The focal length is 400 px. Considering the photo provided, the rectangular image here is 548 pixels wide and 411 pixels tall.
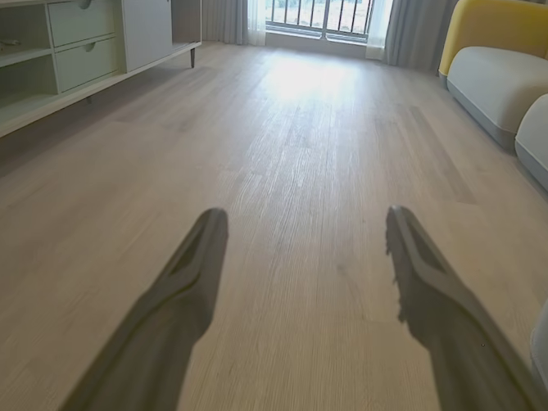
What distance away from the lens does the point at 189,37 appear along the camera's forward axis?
2317 millimetres

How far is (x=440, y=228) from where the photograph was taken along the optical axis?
115.9cm

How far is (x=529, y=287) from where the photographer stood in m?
0.96

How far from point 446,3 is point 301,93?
172.1cm

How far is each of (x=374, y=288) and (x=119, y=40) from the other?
4.477 feet

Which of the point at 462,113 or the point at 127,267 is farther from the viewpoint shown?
the point at 462,113

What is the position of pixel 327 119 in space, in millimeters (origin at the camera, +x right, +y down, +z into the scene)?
(257, -421, 1925)

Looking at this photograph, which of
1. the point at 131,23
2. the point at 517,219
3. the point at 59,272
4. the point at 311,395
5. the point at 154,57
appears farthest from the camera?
the point at 154,57

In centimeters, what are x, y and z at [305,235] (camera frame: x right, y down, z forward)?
(8.7, 8.0, 110.0)

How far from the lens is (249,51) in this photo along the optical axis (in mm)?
3135

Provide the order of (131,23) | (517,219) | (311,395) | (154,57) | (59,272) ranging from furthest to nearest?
1. (154,57)
2. (131,23)
3. (517,219)
4. (59,272)
5. (311,395)

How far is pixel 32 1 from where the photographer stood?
1124 millimetres

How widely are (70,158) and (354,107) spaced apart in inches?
53.32

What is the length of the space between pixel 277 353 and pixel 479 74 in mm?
1912

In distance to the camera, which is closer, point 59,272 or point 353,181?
point 59,272

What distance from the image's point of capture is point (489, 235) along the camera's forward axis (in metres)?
1.14

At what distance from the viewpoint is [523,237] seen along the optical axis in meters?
1.14

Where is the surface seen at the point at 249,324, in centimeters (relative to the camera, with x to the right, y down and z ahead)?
(-4.7, 23.6, 83.4)

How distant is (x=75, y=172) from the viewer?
1313mm

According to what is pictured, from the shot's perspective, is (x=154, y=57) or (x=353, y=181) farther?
(x=154, y=57)

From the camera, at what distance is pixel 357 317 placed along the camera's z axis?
86.1cm

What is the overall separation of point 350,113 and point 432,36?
1.68 meters

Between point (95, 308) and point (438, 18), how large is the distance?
323.9 centimetres
